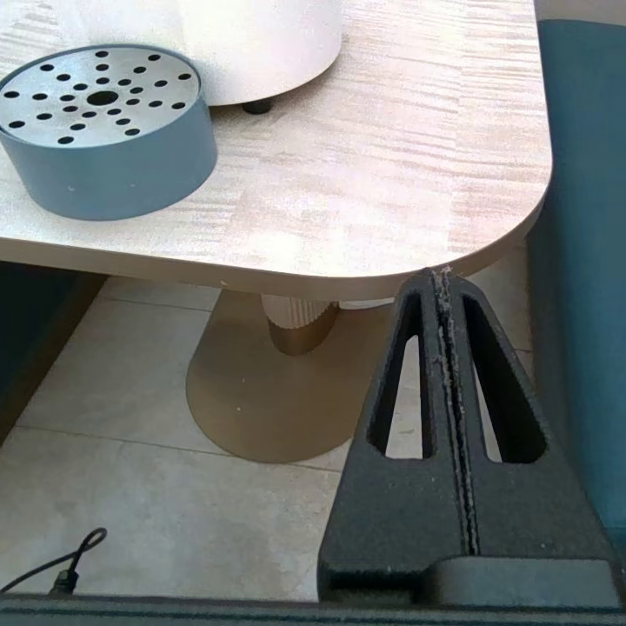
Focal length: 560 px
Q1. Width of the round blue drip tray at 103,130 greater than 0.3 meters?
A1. No

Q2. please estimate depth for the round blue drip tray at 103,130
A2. 30.2 centimeters

